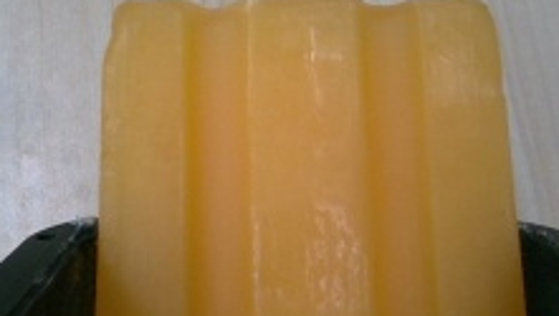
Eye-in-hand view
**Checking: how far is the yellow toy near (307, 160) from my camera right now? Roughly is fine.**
10cm

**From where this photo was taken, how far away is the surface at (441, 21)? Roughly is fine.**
11cm

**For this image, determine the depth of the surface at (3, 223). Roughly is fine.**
18cm

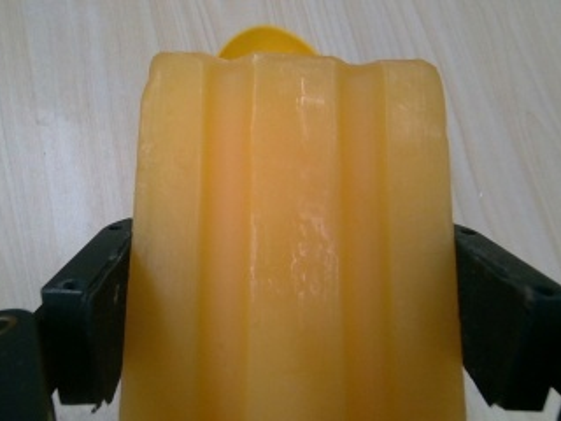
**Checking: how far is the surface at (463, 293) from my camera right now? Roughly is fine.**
8cm

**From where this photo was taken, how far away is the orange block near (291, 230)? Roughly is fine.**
8cm

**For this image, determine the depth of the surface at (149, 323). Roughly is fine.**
8cm

